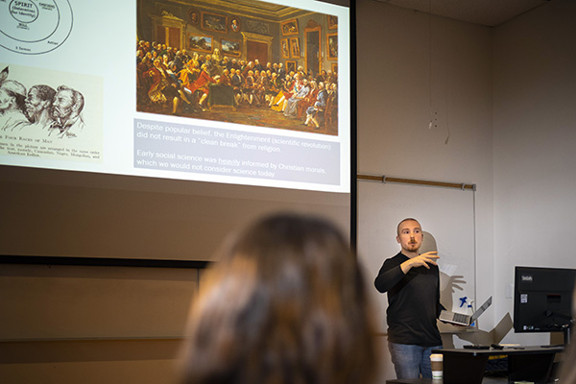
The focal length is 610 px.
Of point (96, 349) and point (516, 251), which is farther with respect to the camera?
point (516, 251)

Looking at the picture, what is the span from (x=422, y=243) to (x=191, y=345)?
4481 mm

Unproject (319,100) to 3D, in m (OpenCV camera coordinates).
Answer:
(0.23, -0.67, 4.45)

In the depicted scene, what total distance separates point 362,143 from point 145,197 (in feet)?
5.99

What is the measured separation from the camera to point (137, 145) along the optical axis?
375cm

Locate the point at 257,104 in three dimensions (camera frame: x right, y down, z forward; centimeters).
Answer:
(-21, -61, 425)

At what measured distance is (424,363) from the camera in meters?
4.13

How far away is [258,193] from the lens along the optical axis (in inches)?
162

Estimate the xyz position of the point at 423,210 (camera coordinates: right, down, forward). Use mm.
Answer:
(1103, 152, 4977)

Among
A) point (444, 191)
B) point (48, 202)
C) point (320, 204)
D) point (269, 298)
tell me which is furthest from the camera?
point (444, 191)

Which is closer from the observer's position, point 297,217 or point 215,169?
point 297,217

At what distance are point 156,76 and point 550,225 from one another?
3.18 metres

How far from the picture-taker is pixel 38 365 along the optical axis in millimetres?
3535

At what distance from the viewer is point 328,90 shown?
451 cm

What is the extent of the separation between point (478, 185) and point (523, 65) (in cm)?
108

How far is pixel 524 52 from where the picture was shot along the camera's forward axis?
519 centimetres

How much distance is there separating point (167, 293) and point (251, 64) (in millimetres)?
1659

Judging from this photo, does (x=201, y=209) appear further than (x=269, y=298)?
Yes

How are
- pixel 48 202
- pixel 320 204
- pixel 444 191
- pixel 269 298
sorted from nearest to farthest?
pixel 269 298 → pixel 48 202 → pixel 320 204 → pixel 444 191

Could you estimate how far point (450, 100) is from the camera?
17.3ft

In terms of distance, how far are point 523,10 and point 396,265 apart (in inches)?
101

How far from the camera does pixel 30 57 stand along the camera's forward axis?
3.54m

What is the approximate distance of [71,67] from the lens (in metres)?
3.64
